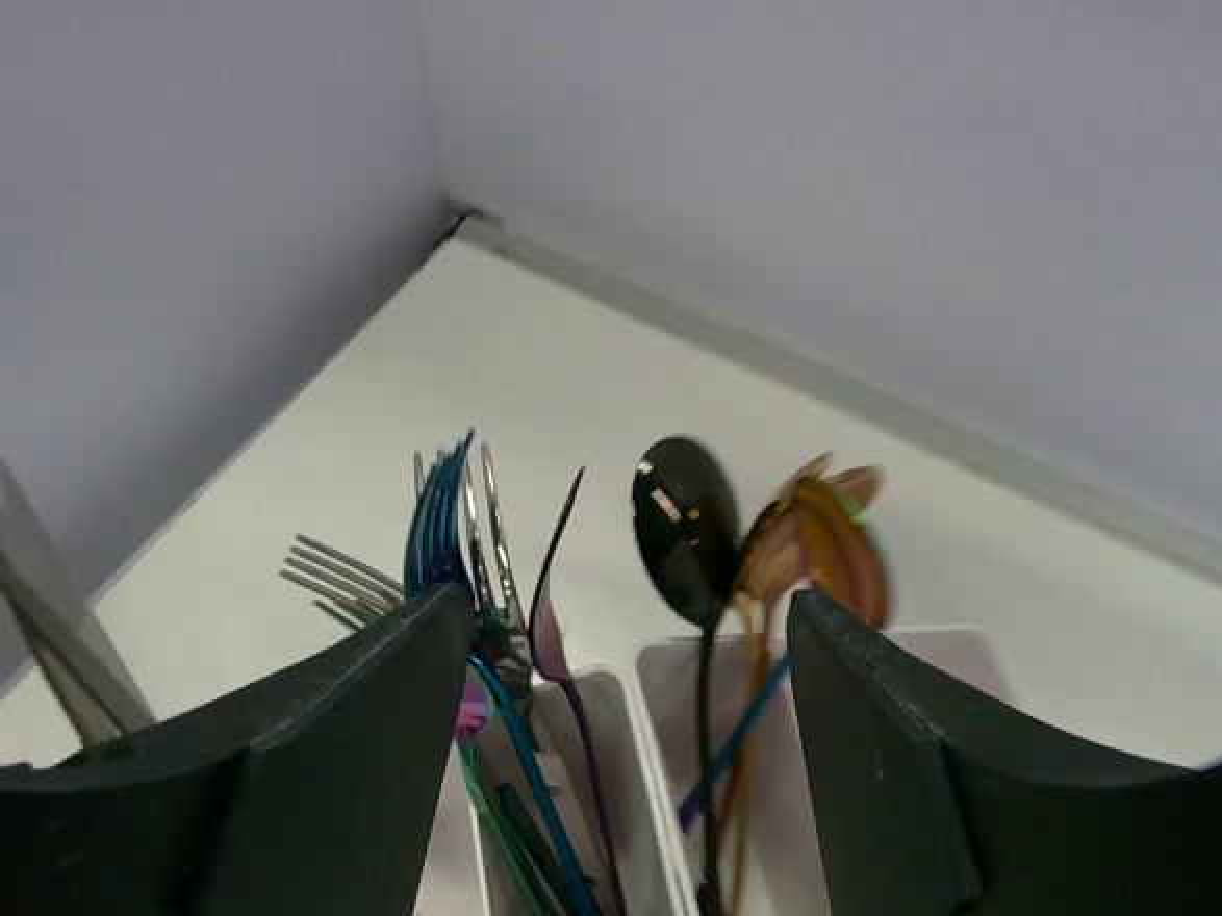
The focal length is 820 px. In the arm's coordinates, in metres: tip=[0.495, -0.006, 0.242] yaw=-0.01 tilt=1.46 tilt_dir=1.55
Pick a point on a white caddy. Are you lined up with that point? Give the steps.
White caddy: at (663, 800)
Going straight down, the gripper lands at: (597, 778)
Error right in the image ≈ 0.016 m
Error up in the image ≈ -0.014 m
Image right, in the arm's axes = (cos(yaw), sin(yaw)) = (cos(-0.01), sin(-0.01)) = (1.000, -0.010)
Image up, in the arm's axes = (-sin(yaw), cos(yaw)) = (0.010, 1.000)
Move = error right * image right + error up * image up = 0.016 * (1.000, -0.010) + (-0.014) * (0.010, 1.000) = (0.016, -0.014) m
Goal = tip + move = (0.495, -0.006) + (0.016, -0.014) = (0.511, -0.020) m
Distance to move = sqrt(0.016^2 + (-0.014)^2) = 0.021 m
Lined up (within 0.02 m)? 0.021 >= 0.02, so no
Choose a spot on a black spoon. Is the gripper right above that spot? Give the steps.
Black spoon: at (688, 531)
Going straight down, the gripper lands at: (597, 778)
Error right in the image ≈ 0.018 m
Error up in the image ≈ 0.045 m
Image right, in the arm's axes = (cos(yaw), sin(yaw)) = (cos(-0.01), sin(-0.01)) = (1.000, -0.010)
Image up, in the arm's axes = (-sin(yaw), cos(yaw)) = (0.010, 1.000)
Move = error right * image right + error up * image up = 0.018 * (1.000, -0.010) + 0.045 * (0.010, 1.000) = (0.018, 0.045) m
Goal = tip + move = (0.495, -0.006) + (0.018, 0.045) = (0.513, 0.039) m
Distance to move = sqrt(0.018^2 + 0.045^2) = 0.048 m
Lined up (within 0.02 m)? 0.048 >= 0.02, so no
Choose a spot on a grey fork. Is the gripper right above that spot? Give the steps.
Grey fork: at (336, 573)
Going straight down, the gripper lands at: (597, 778)
Error right in the image ≈ -0.125 m
Error up in the image ≈ 0.120 m
Image right, in the arm's axes = (cos(yaw), sin(yaw)) = (cos(-0.01), sin(-0.01)) = (1.000, -0.010)
Image up, in the arm's axes = (-sin(yaw), cos(yaw)) = (0.010, 1.000)
Move = error right * image right + error up * image up = -0.125 * (1.000, -0.010) + 0.120 * (0.010, 1.000) = (-0.124, 0.121) m
Goal = tip + move = (0.495, -0.006) + (-0.124, 0.121) = (0.371, 0.115) m
Distance to move = sqrt((-0.124)^2 + 0.121^2) = 0.173 m
Lined up (within 0.02 m)? 0.173 >= 0.02, so no
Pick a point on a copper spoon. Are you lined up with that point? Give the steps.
Copper spoon: at (827, 531)
Going straight down, the gripper lands at: (597, 778)
Error right in the image ≈ 0.051 m
Error up in the image ≈ 0.040 m
Image right, in the arm's axes = (cos(yaw), sin(yaw)) = (cos(-0.01), sin(-0.01)) = (1.000, -0.010)
Image up, in the arm's axes = (-sin(yaw), cos(yaw)) = (0.010, 1.000)
Move = error right * image right + error up * image up = 0.051 * (1.000, -0.010) + 0.040 * (0.010, 1.000) = (0.051, 0.039) m
Goal = tip + move = (0.495, -0.006) + (0.051, 0.039) = (0.546, 0.033) m
Distance to move = sqrt(0.051^2 + 0.039^2) = 0.064 m
Lined up (within 0.02 m)? 0.064 >= 0.02, so no
